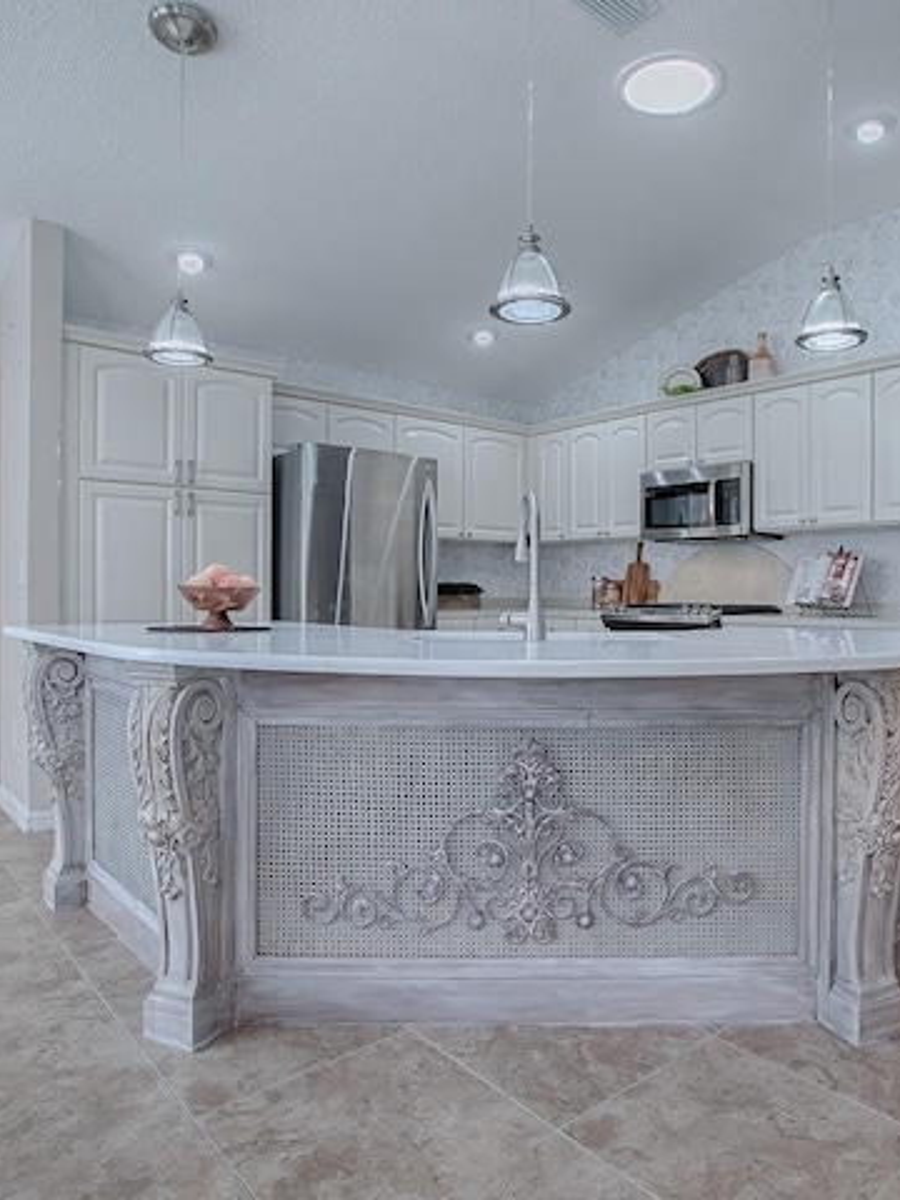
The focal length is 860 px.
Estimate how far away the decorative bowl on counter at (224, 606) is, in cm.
249.8
